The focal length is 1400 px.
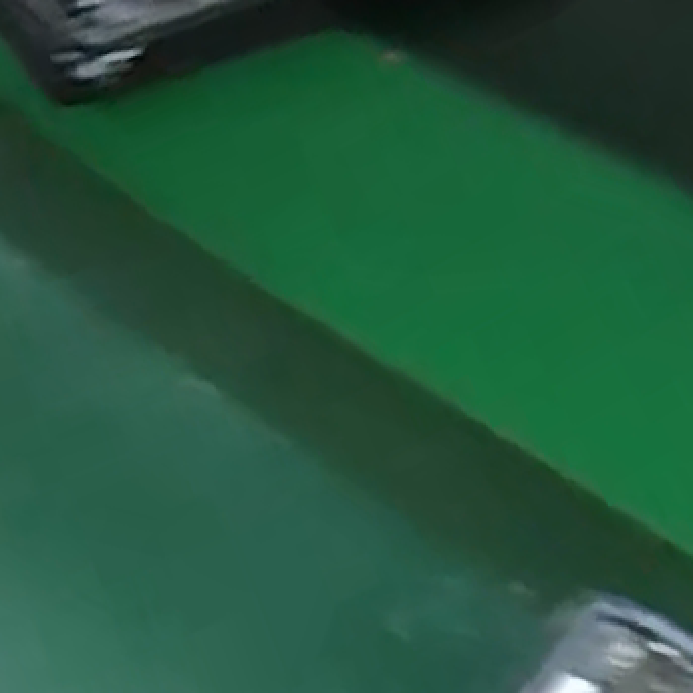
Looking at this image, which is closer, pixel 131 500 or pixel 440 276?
pixel 131 500

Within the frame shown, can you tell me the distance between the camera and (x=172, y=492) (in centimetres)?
41.0

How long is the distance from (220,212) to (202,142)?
0.029 metres

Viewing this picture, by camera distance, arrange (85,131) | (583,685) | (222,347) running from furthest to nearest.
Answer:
(85,131), (222,347), (583,685)

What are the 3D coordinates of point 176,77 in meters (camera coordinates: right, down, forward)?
(-0.062, -0.099, 0.509)

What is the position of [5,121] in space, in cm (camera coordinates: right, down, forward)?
(-11.1, -7.3, 45.1)

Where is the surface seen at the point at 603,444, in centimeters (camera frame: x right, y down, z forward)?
(9.7, 3.7, 53.6)

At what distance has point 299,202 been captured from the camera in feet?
1.777

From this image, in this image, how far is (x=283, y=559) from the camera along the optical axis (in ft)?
1.357

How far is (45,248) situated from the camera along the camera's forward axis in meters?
0.428

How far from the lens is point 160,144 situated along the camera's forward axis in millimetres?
521

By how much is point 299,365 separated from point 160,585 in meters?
0.081

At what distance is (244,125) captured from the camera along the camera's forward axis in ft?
1.722

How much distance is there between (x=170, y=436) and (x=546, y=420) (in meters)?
0.191

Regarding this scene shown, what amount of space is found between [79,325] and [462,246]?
188 mm

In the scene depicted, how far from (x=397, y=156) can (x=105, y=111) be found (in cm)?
11.2

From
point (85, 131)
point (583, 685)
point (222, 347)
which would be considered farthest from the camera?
point (85, 131)

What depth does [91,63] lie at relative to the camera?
48.5 centimetres

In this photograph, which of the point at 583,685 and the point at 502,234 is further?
the point at 502,234

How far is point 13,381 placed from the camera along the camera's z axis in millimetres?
416

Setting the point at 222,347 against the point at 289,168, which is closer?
the point at 222,347

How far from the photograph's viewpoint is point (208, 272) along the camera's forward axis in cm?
40.6
